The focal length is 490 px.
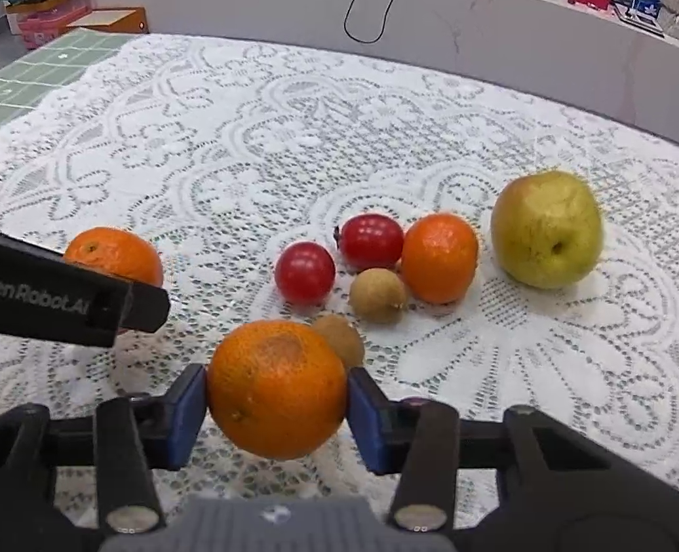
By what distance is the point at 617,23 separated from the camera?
1.120 metres

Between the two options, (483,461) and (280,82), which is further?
(280,82)

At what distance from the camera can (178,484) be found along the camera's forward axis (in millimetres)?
181

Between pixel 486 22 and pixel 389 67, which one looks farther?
pixel 486 22

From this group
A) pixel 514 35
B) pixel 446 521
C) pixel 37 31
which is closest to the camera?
pixel 446 521

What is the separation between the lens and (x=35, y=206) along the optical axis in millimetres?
296

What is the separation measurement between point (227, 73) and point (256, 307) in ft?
0.974

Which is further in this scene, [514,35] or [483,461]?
[514,35]

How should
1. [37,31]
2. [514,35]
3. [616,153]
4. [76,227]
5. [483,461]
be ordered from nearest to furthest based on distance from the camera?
1. [483,461]
2. [76,227]
3. [616,153]
4. [514,35]
5. [37,31]

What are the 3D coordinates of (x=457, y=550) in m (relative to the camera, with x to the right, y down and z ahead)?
(0.016, 0.034, 0.053)

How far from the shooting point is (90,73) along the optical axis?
1.489 feet

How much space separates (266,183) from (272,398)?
216mm

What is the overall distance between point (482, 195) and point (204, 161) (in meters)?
0.195

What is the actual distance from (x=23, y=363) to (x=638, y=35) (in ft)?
5.144

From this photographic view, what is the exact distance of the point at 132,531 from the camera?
0.172 feet

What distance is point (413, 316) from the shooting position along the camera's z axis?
0.810ft

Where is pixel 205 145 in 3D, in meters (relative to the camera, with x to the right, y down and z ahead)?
(-0.099, -0.098, 0.349)

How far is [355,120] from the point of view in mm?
381

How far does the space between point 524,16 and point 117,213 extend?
1362 millimetres

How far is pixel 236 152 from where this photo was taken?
1.121 ft

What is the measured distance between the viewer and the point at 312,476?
18.8 centimetres

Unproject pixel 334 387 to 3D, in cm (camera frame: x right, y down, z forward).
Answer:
(-0.1, 3.0, 13.3)

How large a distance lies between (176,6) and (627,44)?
155.0 cm
